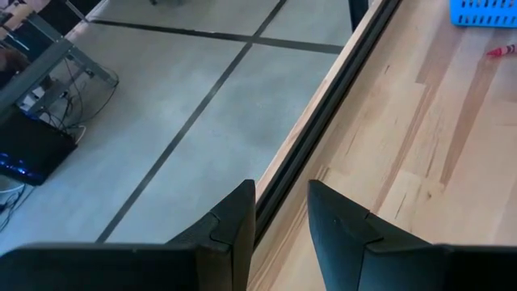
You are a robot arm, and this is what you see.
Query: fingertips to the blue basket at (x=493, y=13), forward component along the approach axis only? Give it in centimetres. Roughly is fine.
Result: about 23 centimetres
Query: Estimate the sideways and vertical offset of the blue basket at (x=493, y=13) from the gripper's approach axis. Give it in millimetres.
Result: right: 252 millimetres and up: 98 millimetres
